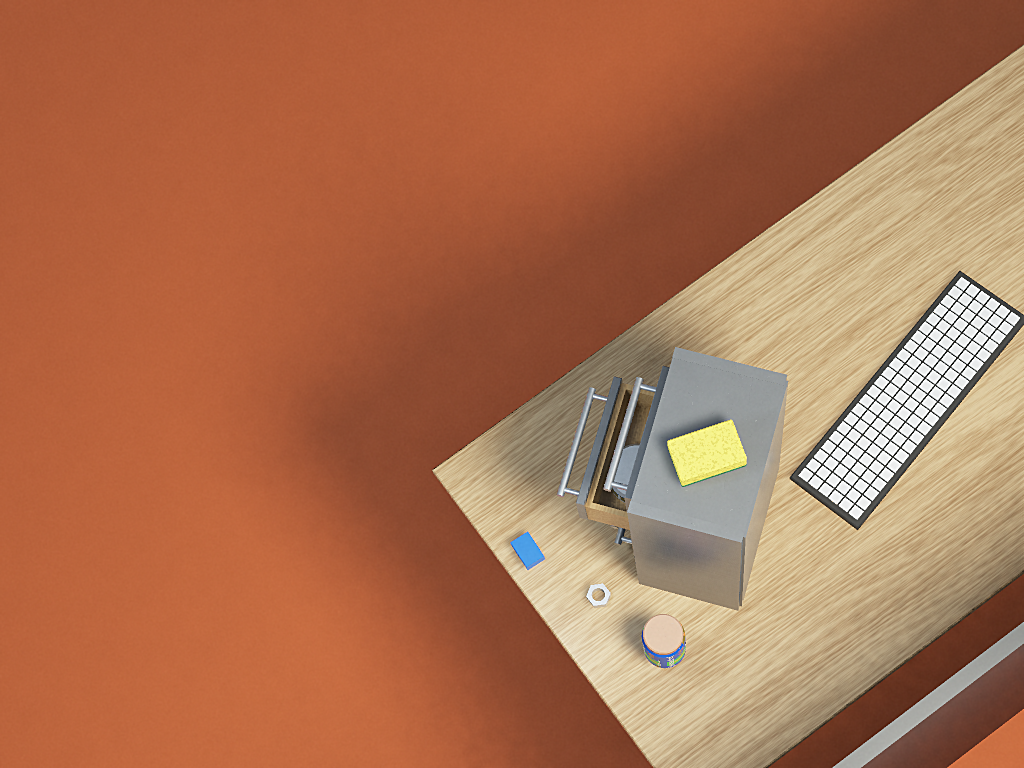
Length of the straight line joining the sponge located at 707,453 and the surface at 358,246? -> about 1.71 meters
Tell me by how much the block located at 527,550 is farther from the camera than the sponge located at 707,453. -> about 0.42 meters
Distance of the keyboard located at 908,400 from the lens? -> about 3.04 meters
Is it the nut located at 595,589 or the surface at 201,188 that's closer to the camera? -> the nut located at 595,589
